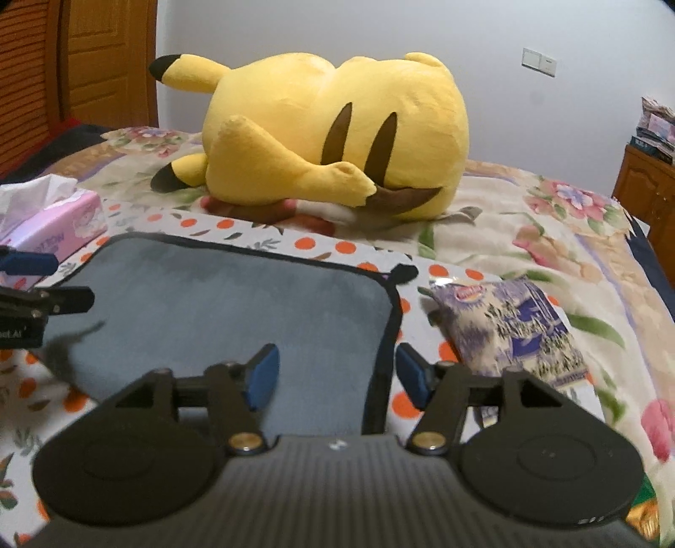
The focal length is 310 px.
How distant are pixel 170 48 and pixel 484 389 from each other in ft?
6.61

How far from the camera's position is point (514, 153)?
121.9cm

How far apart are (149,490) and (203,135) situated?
0.46 m

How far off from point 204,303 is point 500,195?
0.55 m

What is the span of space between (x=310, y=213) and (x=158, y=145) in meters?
0.54

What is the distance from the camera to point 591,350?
23.3 cm

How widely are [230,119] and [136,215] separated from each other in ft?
0.62

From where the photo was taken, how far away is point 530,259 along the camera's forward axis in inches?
14.71

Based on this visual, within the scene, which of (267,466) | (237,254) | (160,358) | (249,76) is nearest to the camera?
(267,466)

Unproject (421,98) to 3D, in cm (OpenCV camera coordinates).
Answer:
(9.7, -20.9, 31.5)

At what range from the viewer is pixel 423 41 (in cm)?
103.7

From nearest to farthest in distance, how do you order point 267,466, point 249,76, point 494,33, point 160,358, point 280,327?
point 267,466 → point 160,358 → point 280,327 → point 249,76 → point 494,33

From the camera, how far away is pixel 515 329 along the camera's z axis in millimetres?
197

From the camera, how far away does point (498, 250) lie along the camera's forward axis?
1.248 feet

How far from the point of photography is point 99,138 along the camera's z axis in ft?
1.98

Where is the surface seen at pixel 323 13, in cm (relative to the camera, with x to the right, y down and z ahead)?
(-7.0, -118.9, 103.9)

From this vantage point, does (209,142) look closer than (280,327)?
No

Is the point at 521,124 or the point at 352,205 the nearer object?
the point at 352,205

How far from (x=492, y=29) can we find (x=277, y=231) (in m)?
1.38

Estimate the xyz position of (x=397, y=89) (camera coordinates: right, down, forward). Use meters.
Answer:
(0.070, -0.224, 0.323)

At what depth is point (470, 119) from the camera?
1192 mm

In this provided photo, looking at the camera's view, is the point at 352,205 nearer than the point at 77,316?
No

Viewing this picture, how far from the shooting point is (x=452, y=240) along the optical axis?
1.280 ft
